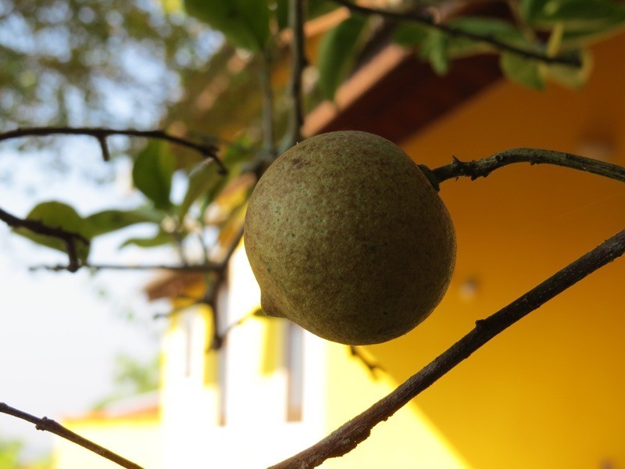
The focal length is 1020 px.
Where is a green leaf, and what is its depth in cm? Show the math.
Position in the image: (337, 54)
Opposite edges: (323, 95), (353, 16)
Span in pixels = √((353 - 323)² + (95 - 16)²) = 85 px
True span ≈ 4.1 cm
Depth = focal length · true span / span in pixels = 1020 · 4.1 / 85 = 49.2 cm
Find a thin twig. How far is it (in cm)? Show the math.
Position in the image: (135, 268)
Opposite edges: (29, 268), (219, 266)
Span in pixels = √((219 - 29)² + (268 - 266)²) = 190 px
True span ≈ 7.9 cm
Depth = focal length · true span / span in pixels = 1020 · 7.9 / 190 = 42.4 cm
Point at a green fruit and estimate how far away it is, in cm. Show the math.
Position in the image: (349, 239)
Opposite edges: (280, 156), (419, 322)
Span in pixels = √((419 - 280)² + (322 - 156)²) = 217 px
True span ≈ 5.8 cm
Depth = focal length · true span / span in pixels = 1020 · 5.8 / 217 = 27.3 cm
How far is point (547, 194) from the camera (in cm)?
50.4
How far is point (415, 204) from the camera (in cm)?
27.2
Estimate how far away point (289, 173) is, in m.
0.277
